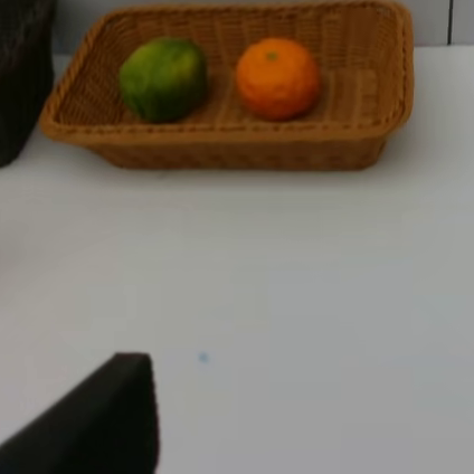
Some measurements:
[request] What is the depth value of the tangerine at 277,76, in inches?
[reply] 22.2 inches
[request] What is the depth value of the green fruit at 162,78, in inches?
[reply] 22.3 inches
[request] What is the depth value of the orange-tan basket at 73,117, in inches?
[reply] 22.1 inches
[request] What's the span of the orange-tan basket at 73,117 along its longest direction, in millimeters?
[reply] 293 millimeters
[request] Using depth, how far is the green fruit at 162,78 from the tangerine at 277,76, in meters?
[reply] 0.096 meters
